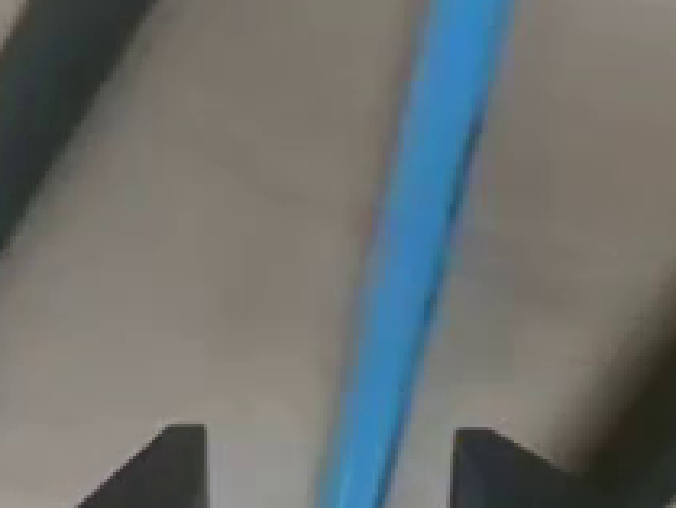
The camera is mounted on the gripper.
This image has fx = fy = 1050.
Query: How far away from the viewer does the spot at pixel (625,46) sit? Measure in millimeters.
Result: 100 millimeters
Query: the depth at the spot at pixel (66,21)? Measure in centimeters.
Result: 9.6 centimeters
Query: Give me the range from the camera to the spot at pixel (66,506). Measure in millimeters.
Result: 124 millimeters
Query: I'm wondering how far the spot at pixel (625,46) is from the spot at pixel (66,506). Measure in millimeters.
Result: 81 millimeters
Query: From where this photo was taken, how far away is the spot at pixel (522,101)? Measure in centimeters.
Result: 10.2 centimeters
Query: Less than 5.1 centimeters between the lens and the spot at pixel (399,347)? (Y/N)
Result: N
